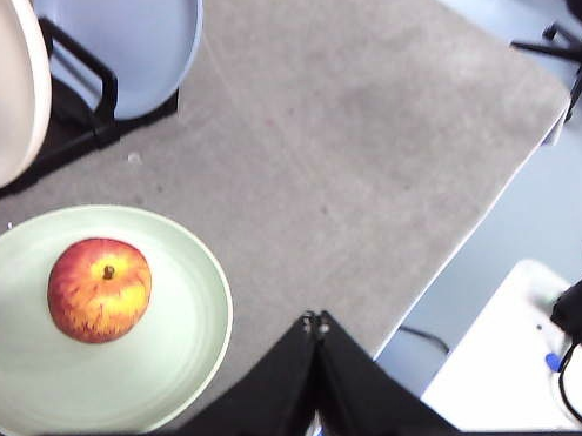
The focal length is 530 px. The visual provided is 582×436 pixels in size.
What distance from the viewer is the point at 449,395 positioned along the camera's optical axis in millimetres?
463

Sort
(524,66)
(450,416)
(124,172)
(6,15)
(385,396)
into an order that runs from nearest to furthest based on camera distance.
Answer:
(385,396) < (6,15) < (450,416) < (124,172) < (524,66)

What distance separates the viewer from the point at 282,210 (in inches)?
21.33

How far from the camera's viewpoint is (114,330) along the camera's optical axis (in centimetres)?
38.7

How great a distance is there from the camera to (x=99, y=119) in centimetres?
52.3

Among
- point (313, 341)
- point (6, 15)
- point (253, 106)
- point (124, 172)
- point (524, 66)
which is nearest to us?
point (313, 341)

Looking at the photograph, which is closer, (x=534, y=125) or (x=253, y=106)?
(x=253, y=106)

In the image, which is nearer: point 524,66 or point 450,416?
point 450,416

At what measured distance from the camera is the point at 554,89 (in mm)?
800

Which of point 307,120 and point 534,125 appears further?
point 534,125

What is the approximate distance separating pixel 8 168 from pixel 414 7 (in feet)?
2.168

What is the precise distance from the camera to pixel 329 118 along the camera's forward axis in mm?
643

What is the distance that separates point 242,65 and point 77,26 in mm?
195

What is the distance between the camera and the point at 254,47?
690 mm

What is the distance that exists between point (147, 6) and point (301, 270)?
29.0 centimetres

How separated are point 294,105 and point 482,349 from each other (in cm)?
34.6

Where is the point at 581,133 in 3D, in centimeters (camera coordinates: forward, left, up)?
(211.9, -117.3, 34.3)

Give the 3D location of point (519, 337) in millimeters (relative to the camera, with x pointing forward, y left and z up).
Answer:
(511, -222, -117)

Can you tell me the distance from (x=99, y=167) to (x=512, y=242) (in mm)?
1455

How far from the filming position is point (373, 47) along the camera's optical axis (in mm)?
754

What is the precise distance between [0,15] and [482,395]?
1.630ft

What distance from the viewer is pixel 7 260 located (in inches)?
16.98

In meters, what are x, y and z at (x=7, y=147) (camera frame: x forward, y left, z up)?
(0.438, 0.225, 0.056)
